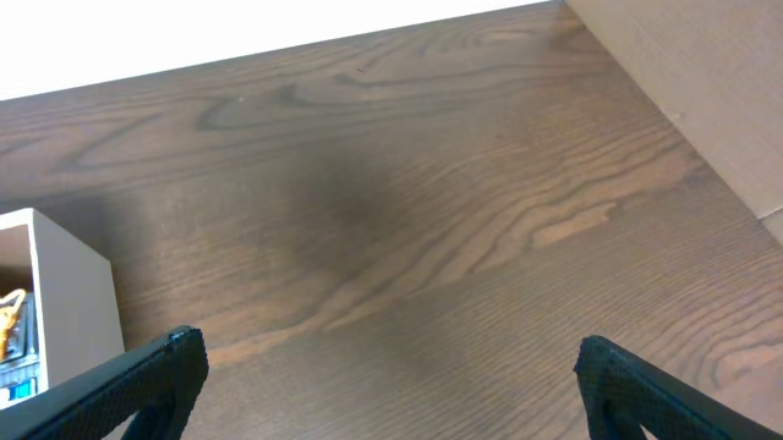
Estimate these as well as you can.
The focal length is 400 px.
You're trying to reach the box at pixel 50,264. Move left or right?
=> left
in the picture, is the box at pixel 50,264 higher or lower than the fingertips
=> higher
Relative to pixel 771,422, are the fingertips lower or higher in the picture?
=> higher
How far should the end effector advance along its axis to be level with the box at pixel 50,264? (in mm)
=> 148
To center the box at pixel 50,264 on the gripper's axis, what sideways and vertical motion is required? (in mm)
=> 222 to the left, then 64 down
